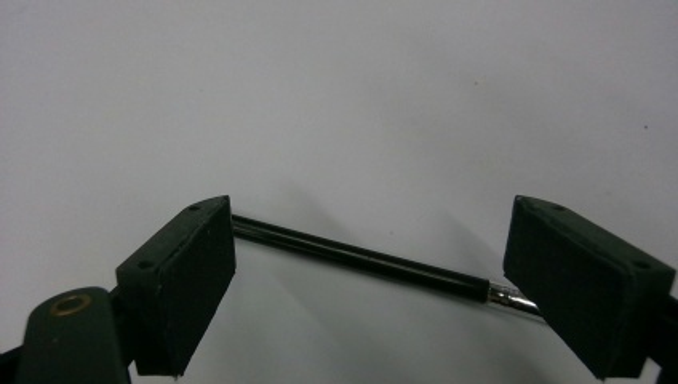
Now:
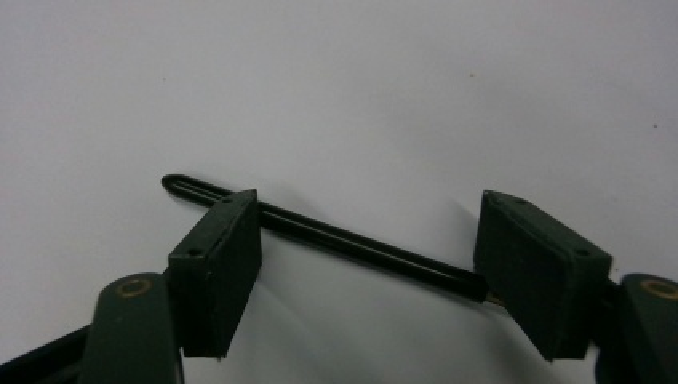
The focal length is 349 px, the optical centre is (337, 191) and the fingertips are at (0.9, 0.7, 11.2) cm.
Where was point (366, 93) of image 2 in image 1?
[374, 102]
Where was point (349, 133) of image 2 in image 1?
[357, 140]
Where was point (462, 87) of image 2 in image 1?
[467, 94]
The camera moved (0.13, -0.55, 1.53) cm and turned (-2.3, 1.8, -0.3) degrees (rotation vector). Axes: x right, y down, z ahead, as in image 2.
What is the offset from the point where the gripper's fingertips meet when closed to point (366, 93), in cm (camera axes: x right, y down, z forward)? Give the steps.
Match in image 1: (374, 102)
Lens distortion: small
Corrected for the turn = (374, 102) rotated by (2.3, -1.8, 0.3) degrees = (364, 87)
Shift in y = 87 - 93 = -6 px, too small to triangulate
Depth by eye ≈ 12.3 cm
Right of the camera = (x - centre x) · depth / focal length = (366 - 337) · 12.3 / 349 = 1.0 cm
Down from the camera = (y - centre y) · depth / focal length = (93 - 191) · 12.3 / 349 = -3.5 cm
Offset = (right, down, depth) - fingertips = (1.0, -3.5, 12.3) - (0.9, 0.7, 11.2) = (0.1, -4.2, 1.1) cm
Between the fingers? no
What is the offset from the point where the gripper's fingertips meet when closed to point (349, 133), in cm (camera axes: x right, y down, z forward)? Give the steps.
Match in image 1: (357, 140)
Lens distortion: small
Corrected for the turn = (357, 140) rotated by (2.3, -1.8, 0.3) degrees = (346, 126)
Shift in y = 126 - 133 = -7 px, too small to triangulate
Depth by eye ≈ 11.8 cm
Right of the camera = (x - centre x) · depth / focal length = (349 - 337) · 11.8 / 349 = 0.4 cm
Down from the camera = (y - centre y) · depth / focal length = (133 - 191) · 11.8 / 349 = -2.0 cm
Offset = (right, down, depth) - fingertips = (0.4, -2.0, 11.8) - (0.9, 0.7, 11.2) = (-0.5, -2.7, 0.6) cm
Between the fingers? no
